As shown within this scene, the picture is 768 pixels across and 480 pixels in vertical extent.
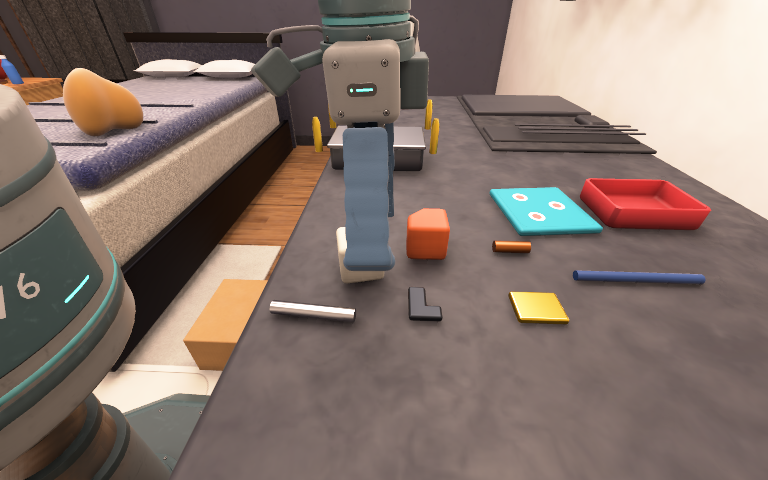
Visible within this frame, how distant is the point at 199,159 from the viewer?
1485 millimetres

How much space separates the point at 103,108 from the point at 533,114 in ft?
4.72

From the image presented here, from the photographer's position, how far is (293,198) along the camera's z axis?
82.62 inches

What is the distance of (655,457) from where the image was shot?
0.732 feet

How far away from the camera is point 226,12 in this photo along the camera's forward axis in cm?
238.8

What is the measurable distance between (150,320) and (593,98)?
191.4 centimetres

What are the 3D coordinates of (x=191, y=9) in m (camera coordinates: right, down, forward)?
(-1.440, -1.724, 2.387)

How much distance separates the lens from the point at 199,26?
8.030ft

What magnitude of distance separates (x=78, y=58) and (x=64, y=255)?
340.8 centimetres

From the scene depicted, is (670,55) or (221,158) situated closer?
(670,55)

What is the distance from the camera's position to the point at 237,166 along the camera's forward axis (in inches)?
69.75

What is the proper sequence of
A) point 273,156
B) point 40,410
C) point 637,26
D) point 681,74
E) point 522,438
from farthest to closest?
point 273,156 → point 637,26 → point 681,74 → point 40,410 → point 522,438

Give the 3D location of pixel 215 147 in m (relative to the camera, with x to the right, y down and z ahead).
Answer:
(-0.851, -0.467, 1.613)

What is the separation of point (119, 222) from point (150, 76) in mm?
1847

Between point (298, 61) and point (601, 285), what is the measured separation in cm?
38.3

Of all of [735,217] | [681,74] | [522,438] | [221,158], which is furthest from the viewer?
[221,158]

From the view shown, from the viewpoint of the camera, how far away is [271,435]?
234 millimetres

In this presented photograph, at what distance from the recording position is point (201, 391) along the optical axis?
100.0cm

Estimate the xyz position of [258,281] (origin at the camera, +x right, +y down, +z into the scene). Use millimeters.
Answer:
(-466, 154, 1186)

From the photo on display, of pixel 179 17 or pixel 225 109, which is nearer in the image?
pixel 225 109

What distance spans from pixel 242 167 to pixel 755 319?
6.456ft

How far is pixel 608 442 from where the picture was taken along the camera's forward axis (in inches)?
9.09

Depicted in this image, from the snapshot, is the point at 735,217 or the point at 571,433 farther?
the point at 735,217
